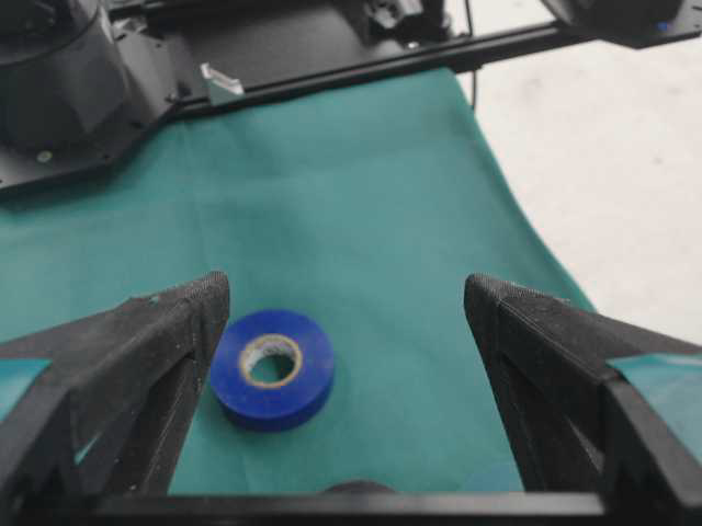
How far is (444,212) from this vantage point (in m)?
0.512

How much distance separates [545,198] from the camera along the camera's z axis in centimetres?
159.5

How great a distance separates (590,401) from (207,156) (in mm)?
496

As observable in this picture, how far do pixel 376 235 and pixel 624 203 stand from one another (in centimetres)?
124.2

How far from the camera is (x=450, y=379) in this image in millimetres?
423

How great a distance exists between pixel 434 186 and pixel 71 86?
0.927 ft

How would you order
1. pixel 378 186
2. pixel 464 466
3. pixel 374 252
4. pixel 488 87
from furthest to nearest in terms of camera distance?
1. pixel 488 87
2. pixel 378 186
3. pixel 374 252
4. pixel 464 466

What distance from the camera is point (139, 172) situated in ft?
1.810

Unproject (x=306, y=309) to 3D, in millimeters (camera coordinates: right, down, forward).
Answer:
(-23, 34, 461)

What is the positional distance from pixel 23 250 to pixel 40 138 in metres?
0.092

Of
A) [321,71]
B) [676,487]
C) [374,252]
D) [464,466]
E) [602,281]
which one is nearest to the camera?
[676,487]

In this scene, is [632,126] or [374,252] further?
[632,126]

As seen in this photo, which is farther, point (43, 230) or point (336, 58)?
point (336, 58)

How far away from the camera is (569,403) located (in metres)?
0.106

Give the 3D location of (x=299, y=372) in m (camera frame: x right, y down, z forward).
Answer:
(-0.025, 0.067, 0.411)

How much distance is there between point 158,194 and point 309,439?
238mm

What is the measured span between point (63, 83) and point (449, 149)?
297 millimetres

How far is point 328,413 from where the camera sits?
16.25 inches

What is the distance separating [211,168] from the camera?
553mm

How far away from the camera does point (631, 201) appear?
1.579 meters

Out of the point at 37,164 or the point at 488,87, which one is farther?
the point at 488,87

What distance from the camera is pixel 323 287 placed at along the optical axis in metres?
0.472

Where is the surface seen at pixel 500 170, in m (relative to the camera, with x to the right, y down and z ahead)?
(0.123, -0.068, 0.540)
